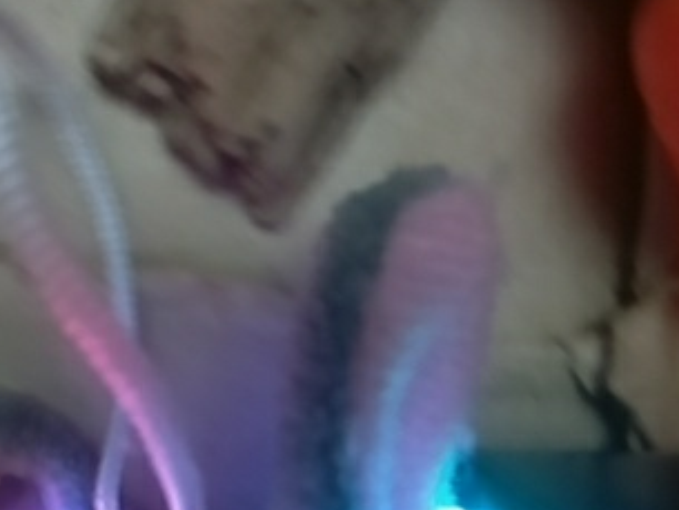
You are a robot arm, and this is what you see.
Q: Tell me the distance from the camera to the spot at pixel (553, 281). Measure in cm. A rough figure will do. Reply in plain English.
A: About 7 cm.
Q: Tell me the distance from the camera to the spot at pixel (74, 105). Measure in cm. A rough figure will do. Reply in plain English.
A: About 6 cm.
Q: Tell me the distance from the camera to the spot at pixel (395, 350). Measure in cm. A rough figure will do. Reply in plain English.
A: About 7 cm.
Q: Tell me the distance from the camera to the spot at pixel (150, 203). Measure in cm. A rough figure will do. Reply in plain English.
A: About 6 cm.
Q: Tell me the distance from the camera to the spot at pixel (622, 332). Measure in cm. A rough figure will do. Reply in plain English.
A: About 7 cm.
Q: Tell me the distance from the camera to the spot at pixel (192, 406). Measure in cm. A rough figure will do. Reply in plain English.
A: About 6 cm.
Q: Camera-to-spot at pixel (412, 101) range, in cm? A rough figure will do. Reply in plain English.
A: Approximately 7 cm.
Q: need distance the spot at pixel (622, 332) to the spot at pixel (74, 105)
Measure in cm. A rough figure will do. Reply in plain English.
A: Looks like 5 cm.
